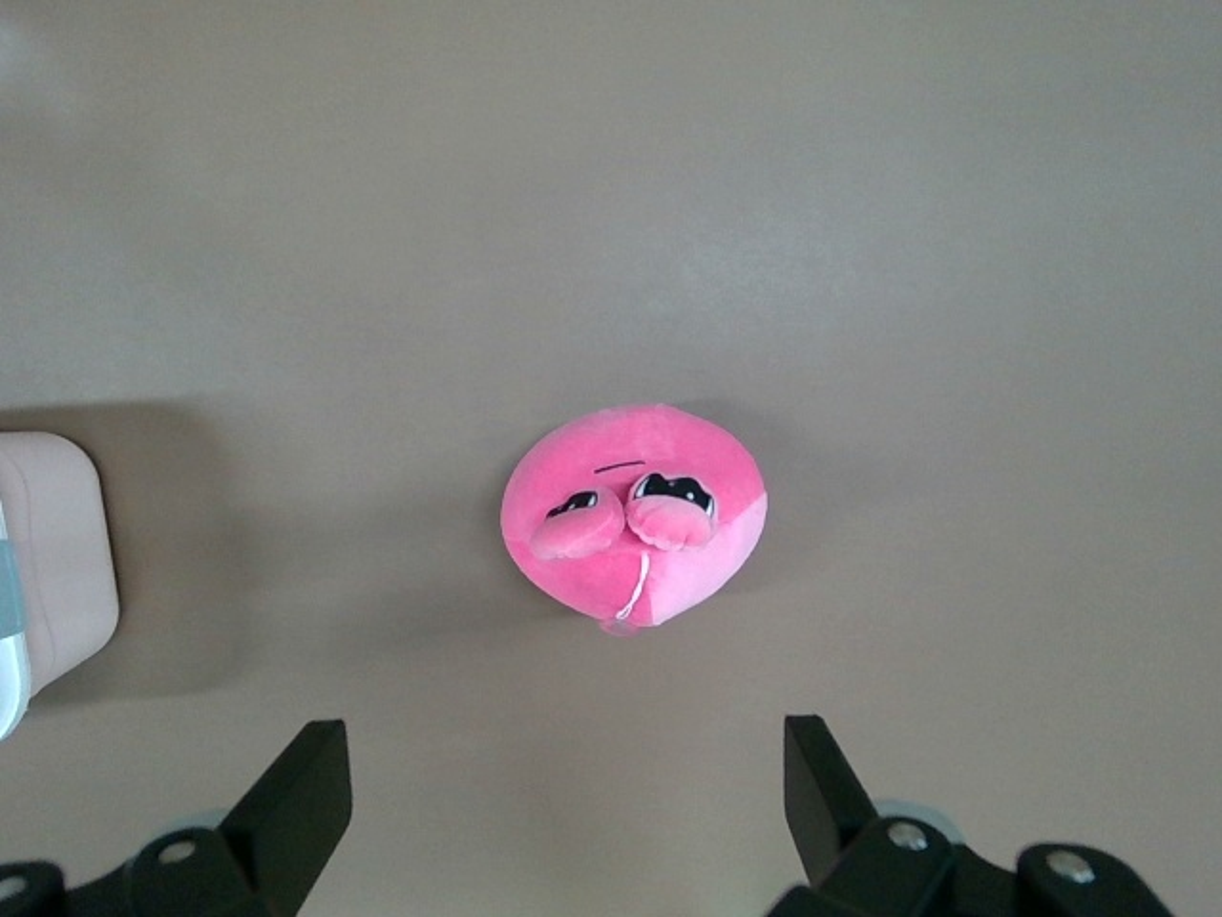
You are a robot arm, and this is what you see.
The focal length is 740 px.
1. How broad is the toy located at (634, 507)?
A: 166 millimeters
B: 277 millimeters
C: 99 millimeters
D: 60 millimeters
A
